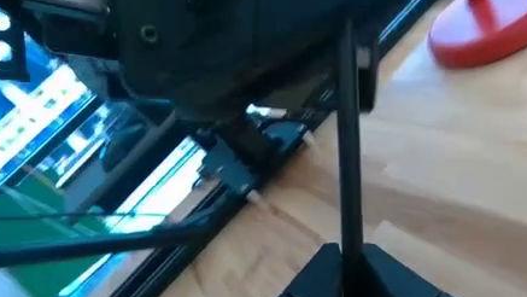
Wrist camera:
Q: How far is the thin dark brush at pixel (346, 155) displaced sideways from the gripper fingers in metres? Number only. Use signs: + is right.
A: -0.003
